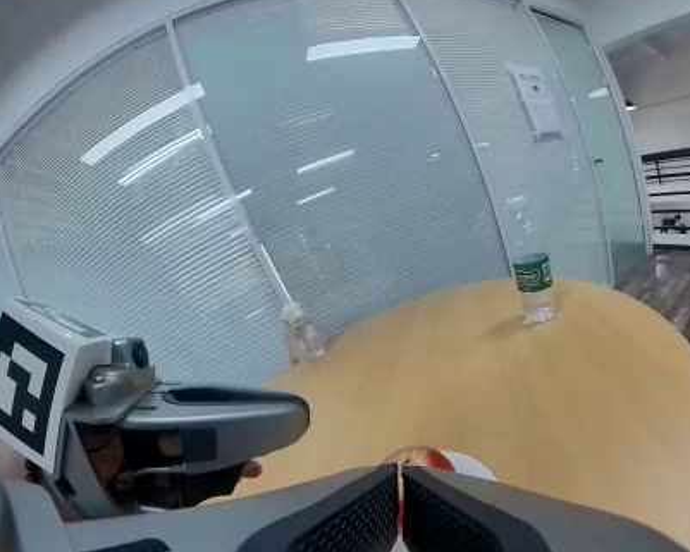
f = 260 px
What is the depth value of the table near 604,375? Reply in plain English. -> The table near 604,375 has a depth from the camera of 20.2 centimetres.
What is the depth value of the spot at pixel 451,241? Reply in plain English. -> The spot at pixel 451,241 has a depth from the camera of 113.9 centimetres.
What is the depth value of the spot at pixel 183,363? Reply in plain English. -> The spot at pixel 183,363 has a depth from the camera of 94.8 centimetres.
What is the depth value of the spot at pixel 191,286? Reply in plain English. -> The spot at pixel 191,286 has a depth from the camera of 96.0 centimetres.
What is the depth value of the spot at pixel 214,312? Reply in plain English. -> The spot at pixel 214,312 has a depth from the camera of 97.4 centimetres.
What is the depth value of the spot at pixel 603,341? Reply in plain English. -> The spot at pixel 603,341 has a depth from the camera of 25.3 centimetres.
